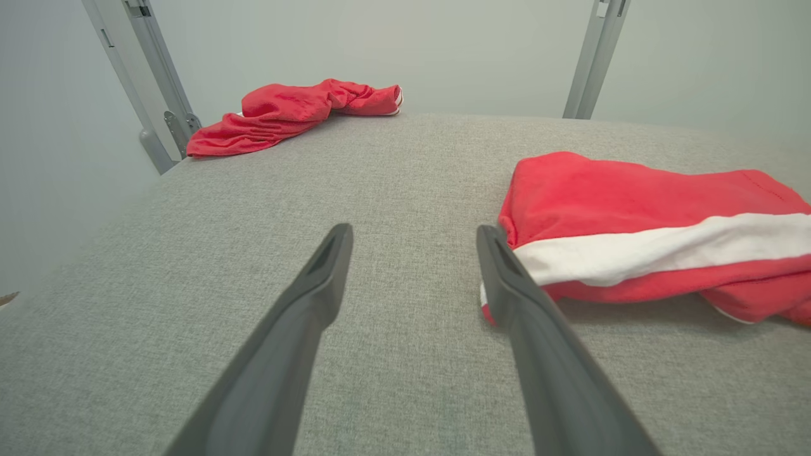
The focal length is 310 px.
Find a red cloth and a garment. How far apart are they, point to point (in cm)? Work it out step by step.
Red cloth: at (286, 109), depth: about 36.3 cm
Garment: at (632, 233), depth: about 16.6 cm
Offset in the image plane: about 29.7 cm
Depth offset = 36.3 - 16.6 = 19.7 cm
Straight-line distance = sqrt(offset in the image plane^2 + depth offset^2) = sqrt(29.7^2 + 19.7^2) = 35.6 cm
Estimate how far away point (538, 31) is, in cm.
62.7
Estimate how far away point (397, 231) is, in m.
0.243
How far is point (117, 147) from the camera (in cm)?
65.4
